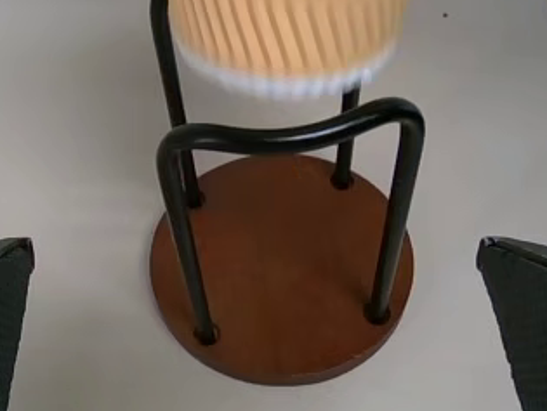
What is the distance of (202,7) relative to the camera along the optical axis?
16.4cm

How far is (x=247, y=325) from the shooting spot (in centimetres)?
25.5

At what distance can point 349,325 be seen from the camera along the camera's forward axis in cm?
25.5

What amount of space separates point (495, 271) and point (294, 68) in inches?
3.12

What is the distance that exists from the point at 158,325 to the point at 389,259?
0.097m

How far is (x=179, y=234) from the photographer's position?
0.193m

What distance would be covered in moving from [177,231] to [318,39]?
0.067 meters

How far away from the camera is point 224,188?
0.957 feet

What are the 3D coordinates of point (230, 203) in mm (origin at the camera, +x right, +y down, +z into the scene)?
(-19, -1, 287)

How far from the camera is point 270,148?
0.169 metres

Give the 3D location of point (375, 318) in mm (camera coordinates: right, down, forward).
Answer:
(36, 40, 250)

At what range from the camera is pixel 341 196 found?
0.952ft

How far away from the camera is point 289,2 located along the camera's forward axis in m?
0.153

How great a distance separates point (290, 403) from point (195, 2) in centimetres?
14.8

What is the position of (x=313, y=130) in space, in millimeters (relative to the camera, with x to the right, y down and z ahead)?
(9, -18, 168)

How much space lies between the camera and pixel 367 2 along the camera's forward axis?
15.9 cm
